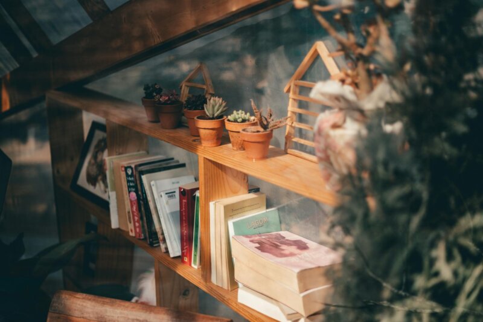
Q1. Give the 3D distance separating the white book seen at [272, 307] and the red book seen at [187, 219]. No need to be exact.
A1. 0.3 metres

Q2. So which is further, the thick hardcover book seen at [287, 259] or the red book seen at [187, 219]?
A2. The red book

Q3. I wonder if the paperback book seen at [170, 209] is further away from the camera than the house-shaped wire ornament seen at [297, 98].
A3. Yes

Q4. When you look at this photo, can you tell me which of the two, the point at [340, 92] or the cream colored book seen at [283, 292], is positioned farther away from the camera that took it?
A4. The cream colored book seen at [283, 292]

